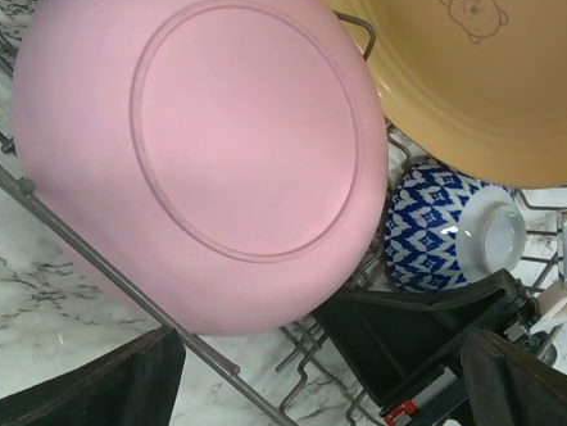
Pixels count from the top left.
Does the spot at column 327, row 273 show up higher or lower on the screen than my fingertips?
Higher
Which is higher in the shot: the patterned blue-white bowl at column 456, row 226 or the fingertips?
The patterned blue-white bowl at column 456, row 226
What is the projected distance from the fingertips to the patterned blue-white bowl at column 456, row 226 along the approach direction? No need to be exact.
~15 cm
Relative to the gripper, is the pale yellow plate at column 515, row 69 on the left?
No
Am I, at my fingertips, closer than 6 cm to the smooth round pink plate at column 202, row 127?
No
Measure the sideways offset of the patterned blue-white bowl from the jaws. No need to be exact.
8 cm right
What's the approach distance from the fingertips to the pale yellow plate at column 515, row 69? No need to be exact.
~16 cm
